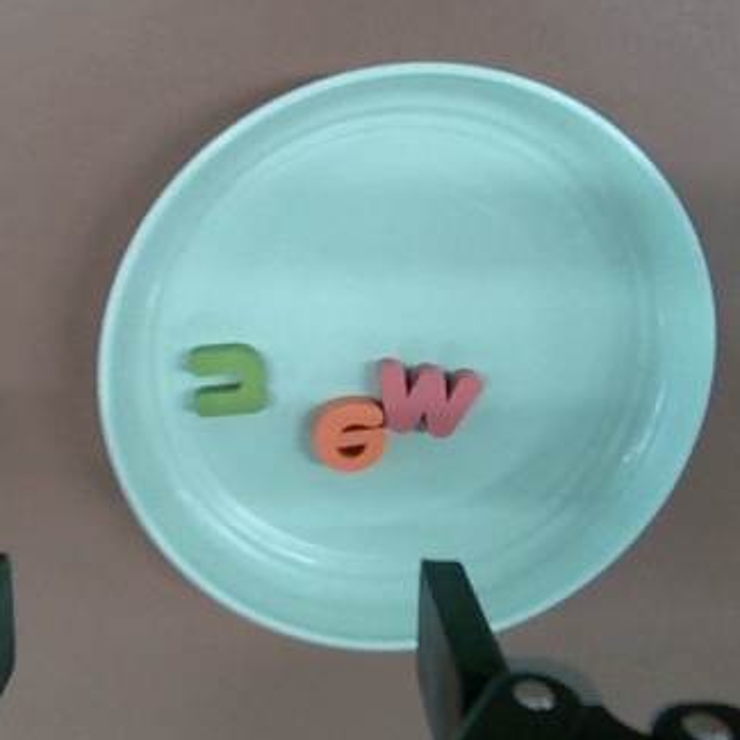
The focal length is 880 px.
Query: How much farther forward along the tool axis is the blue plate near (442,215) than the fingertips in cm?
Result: Still 13.4 centimetres.
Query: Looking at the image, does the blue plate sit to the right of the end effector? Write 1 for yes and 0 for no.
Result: 1
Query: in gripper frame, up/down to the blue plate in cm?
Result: Moving 6.4 centimetres up aligns it.
